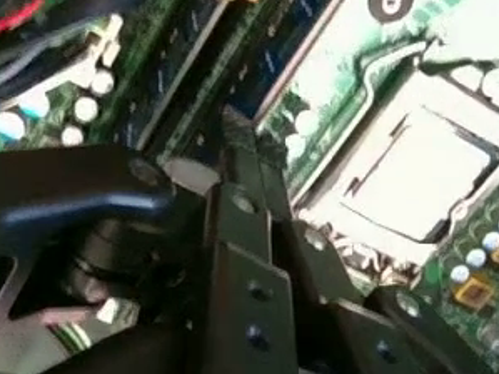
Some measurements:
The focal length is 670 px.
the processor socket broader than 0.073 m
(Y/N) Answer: N
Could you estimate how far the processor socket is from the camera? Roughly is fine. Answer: roughly 0.19 m
